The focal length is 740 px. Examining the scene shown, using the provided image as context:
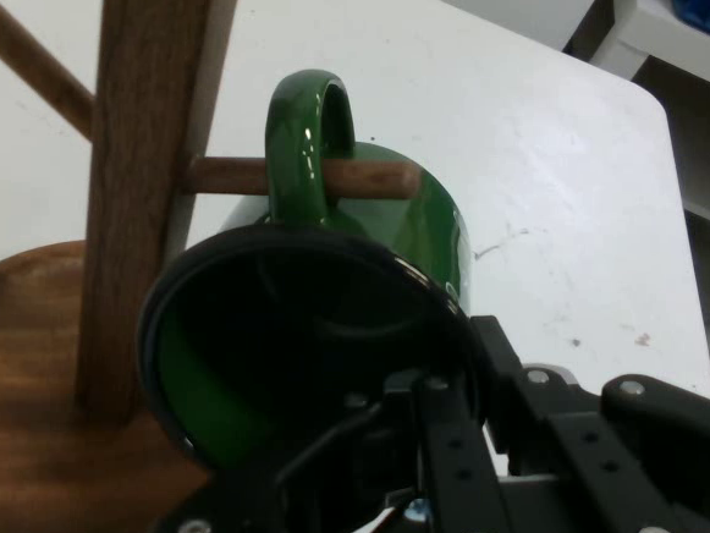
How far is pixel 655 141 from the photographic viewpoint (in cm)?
57.8

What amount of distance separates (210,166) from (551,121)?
16.66 inches

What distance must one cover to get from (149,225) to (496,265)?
0.284m

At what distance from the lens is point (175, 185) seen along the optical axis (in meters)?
0.170

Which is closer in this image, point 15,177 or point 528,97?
point 15,177

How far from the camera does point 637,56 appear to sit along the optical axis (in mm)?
1004

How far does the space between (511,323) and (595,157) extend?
19.5cm

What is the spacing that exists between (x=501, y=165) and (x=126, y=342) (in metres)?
0.339

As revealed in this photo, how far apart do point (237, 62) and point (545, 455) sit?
0.392 meters

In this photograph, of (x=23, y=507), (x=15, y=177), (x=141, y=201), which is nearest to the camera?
(x=141, y=201)

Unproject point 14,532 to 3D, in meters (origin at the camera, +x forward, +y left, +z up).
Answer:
(0.213, 0.098, -0.077)

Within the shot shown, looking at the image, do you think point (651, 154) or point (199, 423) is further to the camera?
point (651, 154)

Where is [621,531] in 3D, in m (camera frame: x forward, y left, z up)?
(0.094, -0.033, -0.033)

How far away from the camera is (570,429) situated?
0.122m

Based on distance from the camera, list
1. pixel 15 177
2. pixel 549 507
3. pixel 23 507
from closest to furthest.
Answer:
pixel 549 507 → pixel 23 507 → pixel 15 177

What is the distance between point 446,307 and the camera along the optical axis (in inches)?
6.38

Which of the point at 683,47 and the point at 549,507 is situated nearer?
the point at 549,507

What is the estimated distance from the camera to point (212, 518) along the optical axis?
4.32 inches

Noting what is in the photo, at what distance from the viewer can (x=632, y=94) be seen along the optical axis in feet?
2.020

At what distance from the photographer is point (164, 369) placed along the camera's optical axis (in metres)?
0.188

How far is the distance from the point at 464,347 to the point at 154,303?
71 millimetres

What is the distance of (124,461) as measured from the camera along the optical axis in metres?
0.236

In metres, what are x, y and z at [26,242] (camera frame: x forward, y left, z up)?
(0.333, 0.148, 0.011)
